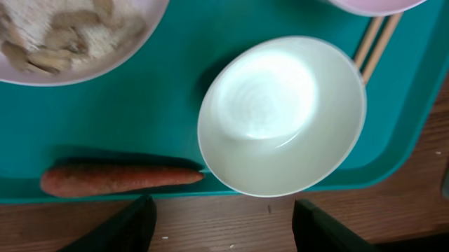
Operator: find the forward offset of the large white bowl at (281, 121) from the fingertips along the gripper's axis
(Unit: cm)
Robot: Roughly 11.4 centimeters.
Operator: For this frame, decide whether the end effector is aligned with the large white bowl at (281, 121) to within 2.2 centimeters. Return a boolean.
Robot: False
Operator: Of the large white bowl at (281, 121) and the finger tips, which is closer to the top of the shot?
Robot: The large white bowl at (281, 121).
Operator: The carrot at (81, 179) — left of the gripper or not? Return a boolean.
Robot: True
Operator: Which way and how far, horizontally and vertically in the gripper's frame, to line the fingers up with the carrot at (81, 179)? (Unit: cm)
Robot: 11.3 centimeters left, then 4.4 centimeters down.
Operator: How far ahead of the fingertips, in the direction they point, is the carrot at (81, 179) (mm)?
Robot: Roughly 71 millimeters.
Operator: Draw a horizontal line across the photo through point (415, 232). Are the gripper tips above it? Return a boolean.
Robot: True.
